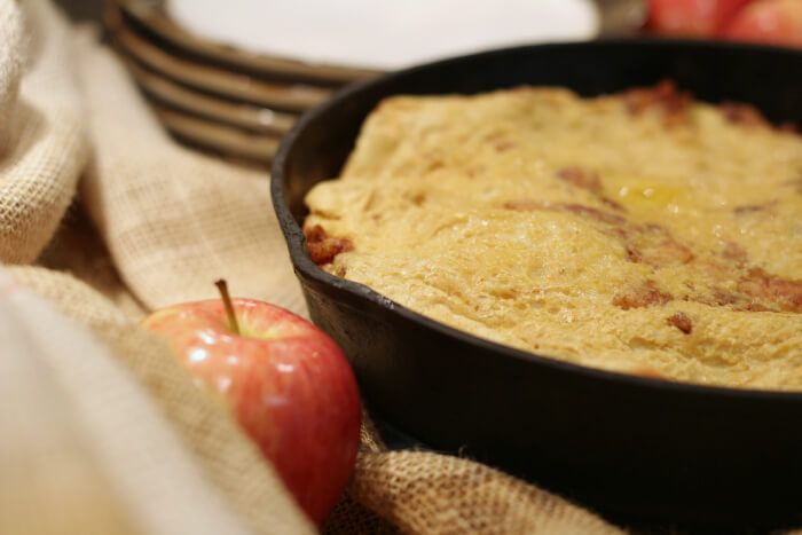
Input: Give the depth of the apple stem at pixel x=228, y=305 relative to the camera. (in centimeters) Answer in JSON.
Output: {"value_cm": 42.5}
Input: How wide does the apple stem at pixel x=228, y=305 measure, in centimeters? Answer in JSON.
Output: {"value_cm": 0.3}
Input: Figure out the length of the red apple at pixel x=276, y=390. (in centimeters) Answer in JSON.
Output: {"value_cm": 7.2}
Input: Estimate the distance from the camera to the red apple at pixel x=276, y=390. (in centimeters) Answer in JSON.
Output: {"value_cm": 40.0}
